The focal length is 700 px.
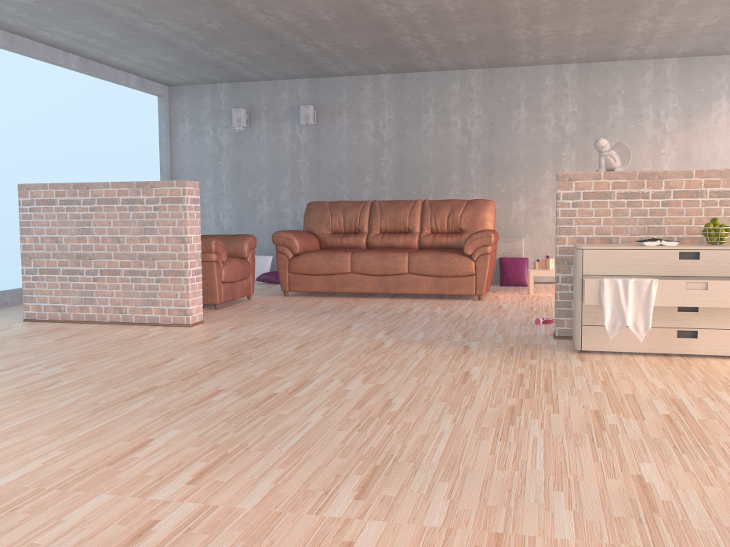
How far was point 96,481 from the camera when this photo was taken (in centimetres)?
212

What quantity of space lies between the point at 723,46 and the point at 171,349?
6.14 metres

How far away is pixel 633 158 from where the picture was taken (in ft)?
25.0

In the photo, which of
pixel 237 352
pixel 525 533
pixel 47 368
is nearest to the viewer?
pixel 525 533

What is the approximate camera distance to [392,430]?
2.58m

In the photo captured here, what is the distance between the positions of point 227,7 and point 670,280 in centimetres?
399

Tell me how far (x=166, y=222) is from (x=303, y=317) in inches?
49.8

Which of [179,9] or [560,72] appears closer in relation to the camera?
[179,9]

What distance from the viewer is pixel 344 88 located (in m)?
8.37

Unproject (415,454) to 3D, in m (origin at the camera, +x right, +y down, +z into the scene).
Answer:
(0.17, 0.60, 2.32)

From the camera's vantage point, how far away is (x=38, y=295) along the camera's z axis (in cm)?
537

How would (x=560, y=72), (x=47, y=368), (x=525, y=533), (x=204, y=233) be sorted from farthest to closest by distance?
(x=204, y=233), (x=560, y=72), (x=47, y=368), (x=525, y=533)

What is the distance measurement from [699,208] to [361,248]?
3.77 metres

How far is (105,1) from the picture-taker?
5.44 m

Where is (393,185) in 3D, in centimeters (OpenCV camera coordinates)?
(34, -106, 832)

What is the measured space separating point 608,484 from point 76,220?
4414mm

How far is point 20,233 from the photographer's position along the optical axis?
5.36 m

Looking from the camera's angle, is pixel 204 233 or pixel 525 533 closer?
pixel 525 533

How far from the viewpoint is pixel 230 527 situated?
5.89 ft

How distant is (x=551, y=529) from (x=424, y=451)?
657 millimetres

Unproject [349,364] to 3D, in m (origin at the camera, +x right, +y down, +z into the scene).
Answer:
(-0.08, 0.49, 3.73)

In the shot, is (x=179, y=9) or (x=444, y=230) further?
(x=444, y=230)

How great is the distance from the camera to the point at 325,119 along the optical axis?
846 centimetres
